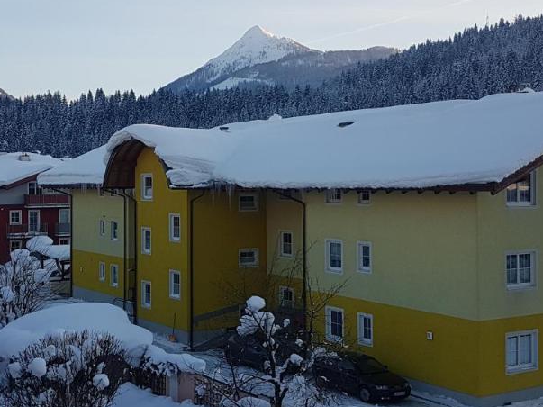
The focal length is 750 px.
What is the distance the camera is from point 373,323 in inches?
1040

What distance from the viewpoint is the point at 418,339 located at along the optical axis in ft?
81.2

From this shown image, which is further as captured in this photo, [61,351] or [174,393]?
[174,393]

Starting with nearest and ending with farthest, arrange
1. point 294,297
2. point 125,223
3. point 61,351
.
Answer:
point 61,351 < point 294,297 < point 125,223

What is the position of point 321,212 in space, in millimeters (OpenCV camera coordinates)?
(1874, 320, 29206)

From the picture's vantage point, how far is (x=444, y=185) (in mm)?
22729

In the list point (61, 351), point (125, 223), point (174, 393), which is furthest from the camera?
point (125, 223)

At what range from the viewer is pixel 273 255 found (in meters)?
33.0

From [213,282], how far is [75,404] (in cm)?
1742

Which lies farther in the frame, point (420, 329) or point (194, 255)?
point (194, 255)

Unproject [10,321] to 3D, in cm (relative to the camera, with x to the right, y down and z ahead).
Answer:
(-1164, 524, 3300)

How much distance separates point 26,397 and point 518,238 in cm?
1531

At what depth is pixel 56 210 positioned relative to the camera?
2281 inches

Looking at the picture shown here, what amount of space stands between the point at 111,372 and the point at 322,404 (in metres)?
8.01

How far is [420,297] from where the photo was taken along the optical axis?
2471 centimetres

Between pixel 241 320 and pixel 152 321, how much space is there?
614 inches

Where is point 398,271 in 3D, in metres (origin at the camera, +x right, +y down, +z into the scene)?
(4.20, 2.26, 25.59)

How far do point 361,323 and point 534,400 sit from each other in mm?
6043

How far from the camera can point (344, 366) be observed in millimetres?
24207

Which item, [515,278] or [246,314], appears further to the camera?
[515,278]

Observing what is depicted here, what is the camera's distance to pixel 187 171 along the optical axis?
31208mm

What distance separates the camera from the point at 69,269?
46.1 m

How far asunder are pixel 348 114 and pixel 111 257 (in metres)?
14.4
